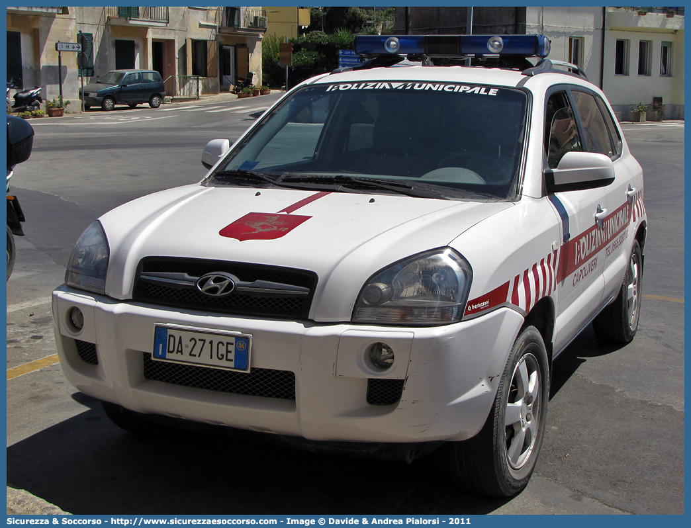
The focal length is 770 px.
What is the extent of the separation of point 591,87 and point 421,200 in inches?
85.0

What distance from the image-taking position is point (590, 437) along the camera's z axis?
3.72m

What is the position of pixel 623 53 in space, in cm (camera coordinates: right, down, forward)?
(1348, -1021, 3731)

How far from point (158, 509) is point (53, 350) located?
2255mm

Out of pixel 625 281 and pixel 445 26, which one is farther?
pixel 445 26

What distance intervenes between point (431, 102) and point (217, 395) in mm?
1898

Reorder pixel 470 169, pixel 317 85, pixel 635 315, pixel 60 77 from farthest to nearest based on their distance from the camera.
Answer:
1. pixel 60 77
2. pixel 635 315
3. pixel 317 85
4. pixel 470 169

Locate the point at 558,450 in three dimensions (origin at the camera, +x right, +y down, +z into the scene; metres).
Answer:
(0.99, 0.87, 3.57)

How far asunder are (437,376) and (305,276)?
0.57 metres

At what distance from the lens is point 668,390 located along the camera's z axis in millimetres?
4402

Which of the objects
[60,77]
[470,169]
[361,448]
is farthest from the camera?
[60,77]

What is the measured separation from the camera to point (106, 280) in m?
2.92

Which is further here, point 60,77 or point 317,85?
point 60,77

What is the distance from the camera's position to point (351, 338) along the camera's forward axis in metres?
2.56

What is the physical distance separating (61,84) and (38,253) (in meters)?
28.7

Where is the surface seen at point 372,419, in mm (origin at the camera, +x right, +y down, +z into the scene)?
(94, 531, 2627)

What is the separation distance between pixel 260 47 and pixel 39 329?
45937 mm

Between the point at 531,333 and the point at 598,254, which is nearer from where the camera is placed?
the point at 531,333

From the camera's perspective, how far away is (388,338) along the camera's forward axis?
255 cm

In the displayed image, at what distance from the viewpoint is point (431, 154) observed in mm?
3688

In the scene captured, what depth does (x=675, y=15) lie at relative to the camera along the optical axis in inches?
1503

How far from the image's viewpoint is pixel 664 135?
26906mm

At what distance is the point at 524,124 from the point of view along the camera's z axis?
12.0ft
